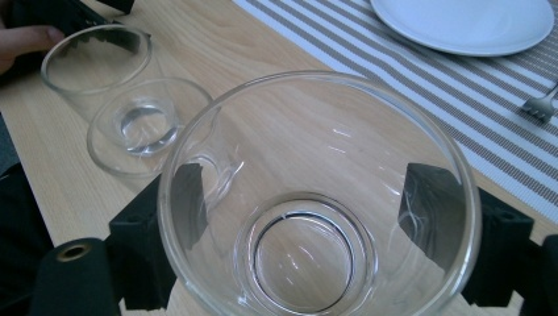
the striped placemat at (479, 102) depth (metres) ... 0.274
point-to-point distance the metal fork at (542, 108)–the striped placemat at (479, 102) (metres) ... 0.050
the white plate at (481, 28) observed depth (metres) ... 0.326
